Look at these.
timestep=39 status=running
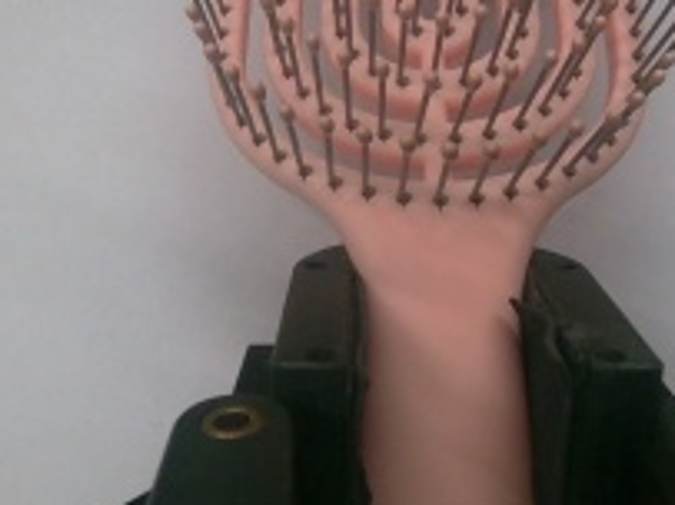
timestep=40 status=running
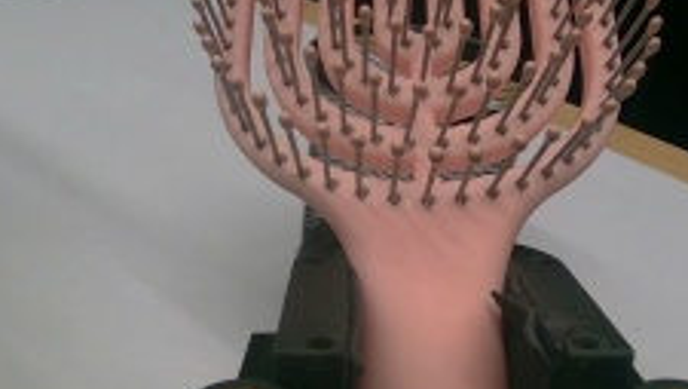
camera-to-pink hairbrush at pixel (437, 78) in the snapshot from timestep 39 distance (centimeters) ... 9.1
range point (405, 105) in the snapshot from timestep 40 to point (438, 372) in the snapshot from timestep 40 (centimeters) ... 3.7
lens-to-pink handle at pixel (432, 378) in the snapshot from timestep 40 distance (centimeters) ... 8.5
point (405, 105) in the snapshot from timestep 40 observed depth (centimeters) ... 9.5
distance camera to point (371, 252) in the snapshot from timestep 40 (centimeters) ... 9.2
